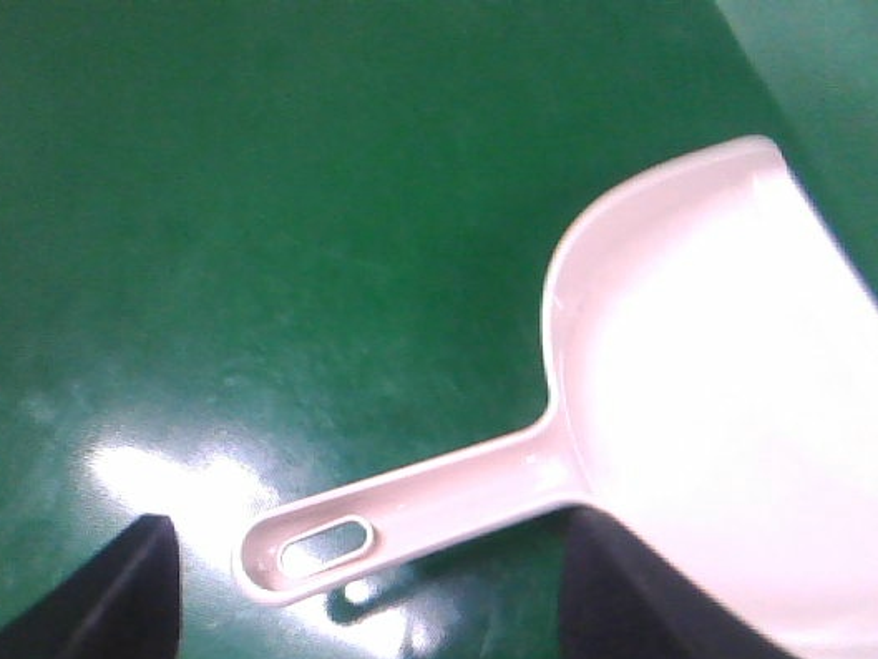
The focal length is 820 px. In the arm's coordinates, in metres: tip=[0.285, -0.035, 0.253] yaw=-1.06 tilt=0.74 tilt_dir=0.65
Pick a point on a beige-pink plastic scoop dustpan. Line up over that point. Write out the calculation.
Beige-pink plastic scoop dustpan: pixel (732, 382)
Going straight down, the gripper lands at: (438, 628)
Offset right in the image ≈ 0.131 m
Offset up in the image ≈ 0.102 m
Image right, in the arm's axes = (cos(yaw), sin(yaw)) = (cos(-1.06), sin(-1.06)) = (0.489, -0.872)
Image up, in the arm's axes = (-sin(yaw), cos(yaw)) = (0.872, 0.489)
Move = offset right × image right + offset up × image up = 0.131 × (0.489, -0.872) + 0.102 × (0.872, 0.489) = (0.153, -0.064) m
Target = tip + move = (0.285, -0.035) + (0.153, -0.064) = (0.438, -0.099) m
Distance to move = √(0.153² + (-0.064)²) = 0.166 m
Lined up already (within 0.02 m)? 0.166 ≥ 0.02, so no
